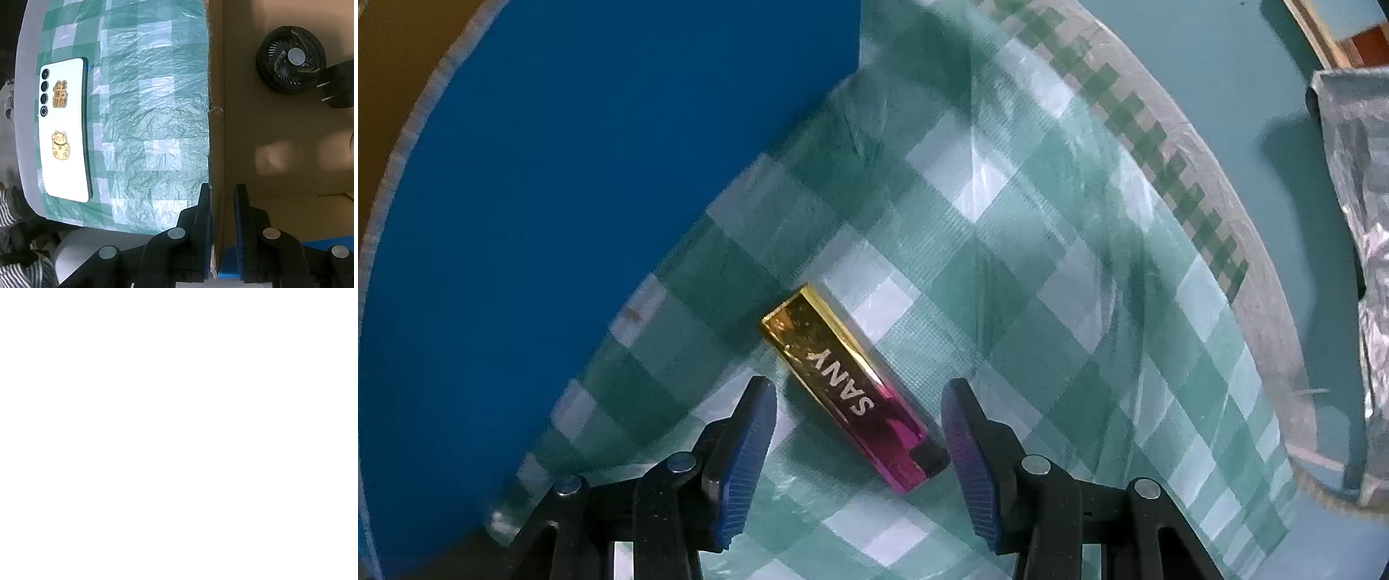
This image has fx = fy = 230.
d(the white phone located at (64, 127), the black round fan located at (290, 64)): 23.5 centimeters
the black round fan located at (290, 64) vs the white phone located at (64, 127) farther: the white phone
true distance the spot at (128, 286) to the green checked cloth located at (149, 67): 18.5 centimeters
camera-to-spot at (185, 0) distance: 19.0 centimeters
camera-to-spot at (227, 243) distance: 12.7 centimeters
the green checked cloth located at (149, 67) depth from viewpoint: 20.6 centimeters
